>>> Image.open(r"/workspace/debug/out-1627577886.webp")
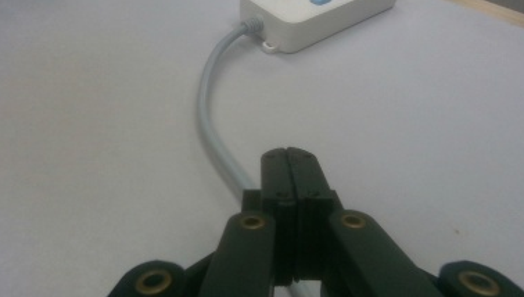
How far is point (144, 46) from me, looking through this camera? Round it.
It's roughly 25 cm from the lens.
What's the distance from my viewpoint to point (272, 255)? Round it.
About 6 cm from the camera.
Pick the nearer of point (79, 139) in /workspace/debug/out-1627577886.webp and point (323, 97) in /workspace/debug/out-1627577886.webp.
Point (79, 139) in /workspace/debug/out-1627577886.webp, it seems.
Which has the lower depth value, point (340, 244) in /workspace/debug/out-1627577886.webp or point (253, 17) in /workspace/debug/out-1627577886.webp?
Point (340, 244) in /workspace/debug/out-1627577886.webp is closer.
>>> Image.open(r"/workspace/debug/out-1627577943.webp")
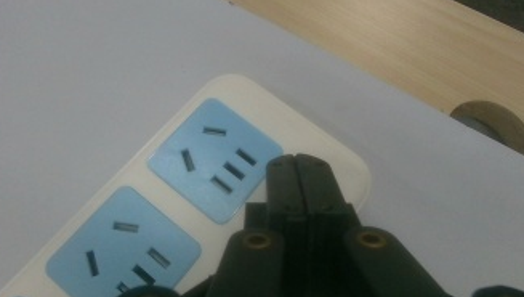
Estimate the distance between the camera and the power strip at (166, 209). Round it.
The camera is 11 cm from the power strip at (166, 209).
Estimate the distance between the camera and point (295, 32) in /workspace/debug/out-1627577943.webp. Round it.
Depth: 21 cm.
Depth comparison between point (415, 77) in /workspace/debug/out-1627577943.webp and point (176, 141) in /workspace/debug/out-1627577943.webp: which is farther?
Point (415, 77) in /workspace/debug/out-1627577943.webp, it's more distant.
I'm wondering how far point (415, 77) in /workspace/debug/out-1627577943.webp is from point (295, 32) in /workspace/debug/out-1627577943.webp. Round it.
It comes to 7 cm.
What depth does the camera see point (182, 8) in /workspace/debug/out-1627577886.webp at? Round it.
Roughly 29 cm.
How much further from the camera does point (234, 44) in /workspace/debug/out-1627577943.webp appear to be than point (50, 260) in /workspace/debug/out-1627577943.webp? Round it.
Estimated 7 cm.
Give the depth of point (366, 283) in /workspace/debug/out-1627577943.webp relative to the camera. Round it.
Close to 6 cm.
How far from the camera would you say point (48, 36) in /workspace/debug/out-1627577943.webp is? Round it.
Roughly 17 cm.
